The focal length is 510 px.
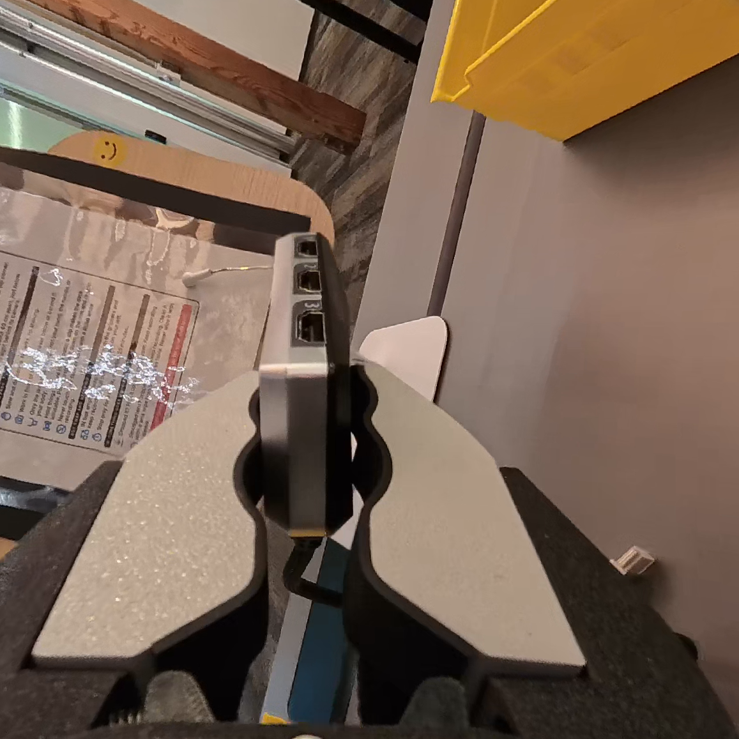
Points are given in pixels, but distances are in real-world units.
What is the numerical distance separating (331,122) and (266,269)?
291.1 centimetres

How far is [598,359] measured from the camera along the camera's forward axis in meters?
0.31

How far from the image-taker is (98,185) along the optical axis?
0.38 metres

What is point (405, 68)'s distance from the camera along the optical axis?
9.052 ft

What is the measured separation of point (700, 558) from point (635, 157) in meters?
0.23

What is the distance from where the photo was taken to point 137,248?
1.239 feet

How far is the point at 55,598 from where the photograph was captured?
0.205 feet

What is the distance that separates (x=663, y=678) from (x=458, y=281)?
41.4cm

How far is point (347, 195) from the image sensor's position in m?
3.04

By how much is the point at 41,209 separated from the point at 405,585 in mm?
415

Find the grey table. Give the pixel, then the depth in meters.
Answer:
(729, 326), 0.258 meters

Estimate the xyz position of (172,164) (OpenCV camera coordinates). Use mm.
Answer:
(-154, -156, 393)

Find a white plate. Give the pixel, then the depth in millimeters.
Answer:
[407,349], 497 millimeters

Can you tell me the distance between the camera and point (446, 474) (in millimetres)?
93

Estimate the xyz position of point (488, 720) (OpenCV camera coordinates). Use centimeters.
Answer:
(1.4, 4.3, 6.1)

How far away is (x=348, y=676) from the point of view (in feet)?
1.41

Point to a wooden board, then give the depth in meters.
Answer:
[225, 174], 0.397 meters
